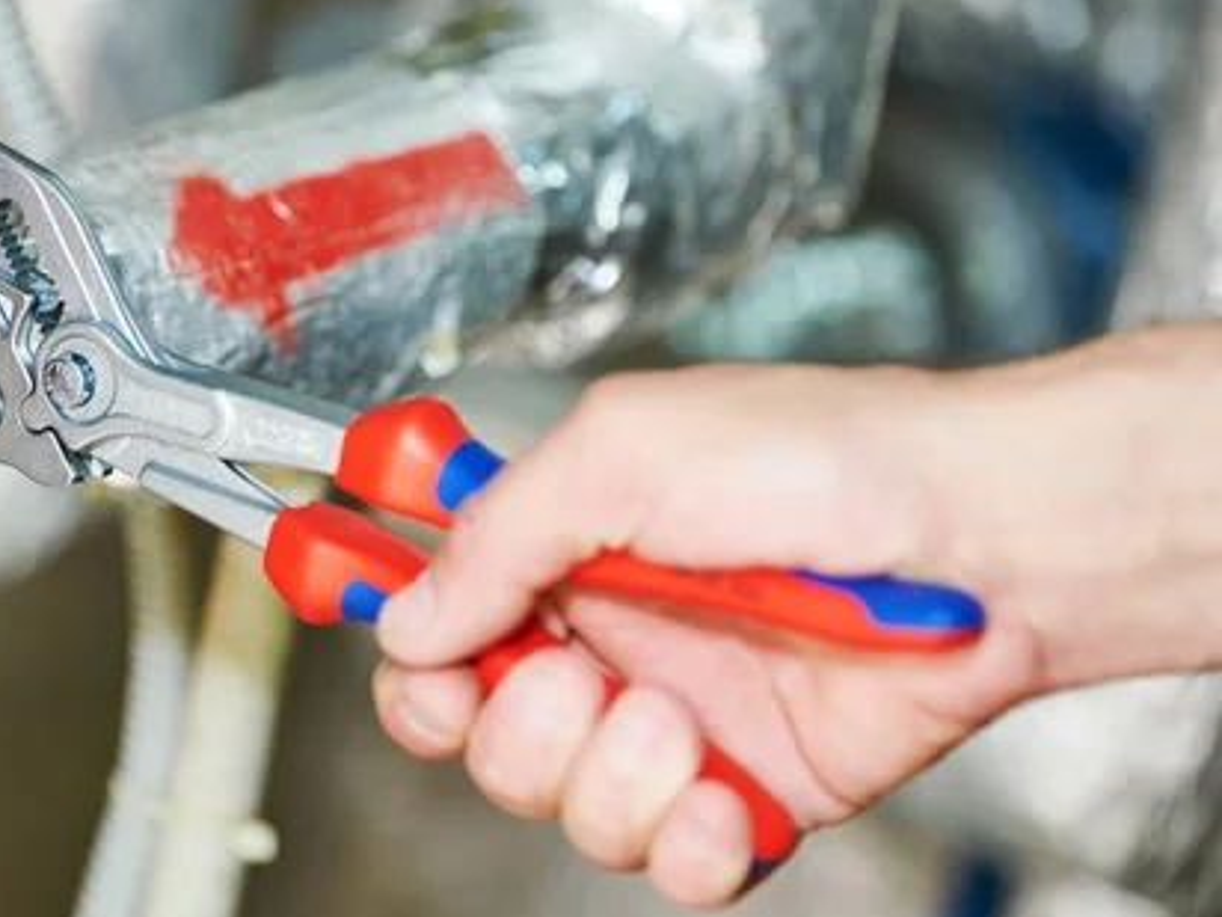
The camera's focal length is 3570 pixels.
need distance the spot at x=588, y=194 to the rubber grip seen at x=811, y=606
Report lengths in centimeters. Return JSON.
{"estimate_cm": 18.9}
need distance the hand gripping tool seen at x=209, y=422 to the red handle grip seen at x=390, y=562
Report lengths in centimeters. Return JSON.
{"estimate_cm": 4.9}
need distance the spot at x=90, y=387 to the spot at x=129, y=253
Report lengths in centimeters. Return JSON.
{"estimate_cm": 3.8}
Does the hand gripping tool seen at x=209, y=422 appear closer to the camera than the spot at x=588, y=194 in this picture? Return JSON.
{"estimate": true}
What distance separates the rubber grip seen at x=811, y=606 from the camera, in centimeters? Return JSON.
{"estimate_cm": 73.3}
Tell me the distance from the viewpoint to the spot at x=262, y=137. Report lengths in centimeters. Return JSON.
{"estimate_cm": 83.2}
